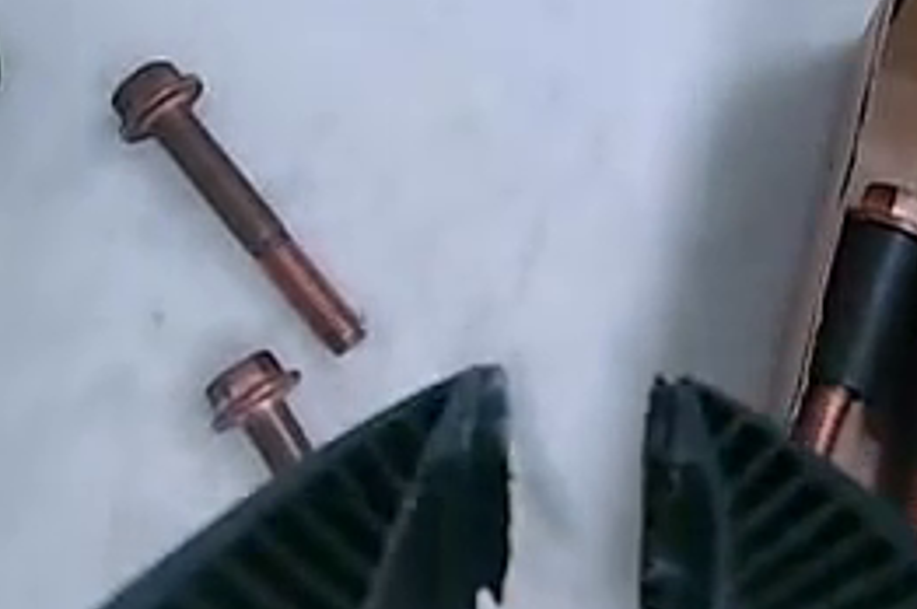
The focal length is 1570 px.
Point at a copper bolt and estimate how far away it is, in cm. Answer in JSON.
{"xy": [152, 99], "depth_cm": 33.5}
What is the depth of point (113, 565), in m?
0.322
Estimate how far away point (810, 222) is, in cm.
34.7
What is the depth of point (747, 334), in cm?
34.1
